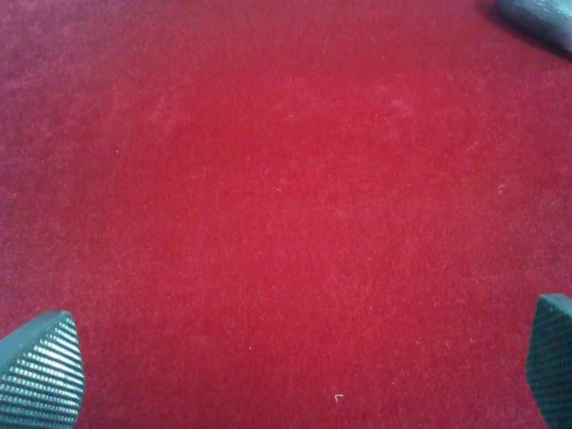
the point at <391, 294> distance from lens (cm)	39.4
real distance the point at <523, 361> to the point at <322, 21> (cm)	37.8
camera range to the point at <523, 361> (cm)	36.8
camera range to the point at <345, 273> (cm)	40.4
